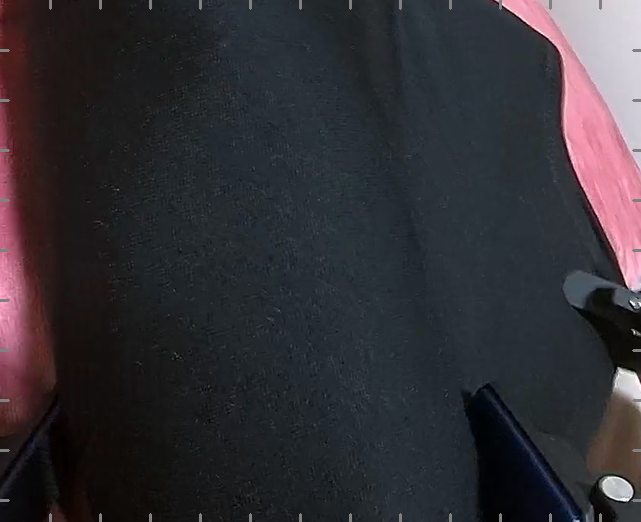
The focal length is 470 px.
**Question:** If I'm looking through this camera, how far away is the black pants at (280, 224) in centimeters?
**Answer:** approximately 9.0 cm

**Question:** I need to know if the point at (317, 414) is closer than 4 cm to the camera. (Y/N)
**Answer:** N

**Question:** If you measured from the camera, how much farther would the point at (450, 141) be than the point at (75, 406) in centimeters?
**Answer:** approximately 10.4 cm

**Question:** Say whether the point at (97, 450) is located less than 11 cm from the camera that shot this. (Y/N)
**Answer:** Y

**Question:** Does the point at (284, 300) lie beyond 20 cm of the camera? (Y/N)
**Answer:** N

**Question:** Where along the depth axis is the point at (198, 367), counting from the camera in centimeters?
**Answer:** approximately 7.9 cm

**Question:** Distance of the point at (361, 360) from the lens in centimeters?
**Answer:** approximately 8.8 cm

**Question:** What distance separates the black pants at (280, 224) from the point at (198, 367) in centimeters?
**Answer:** approximately 3.1 cm

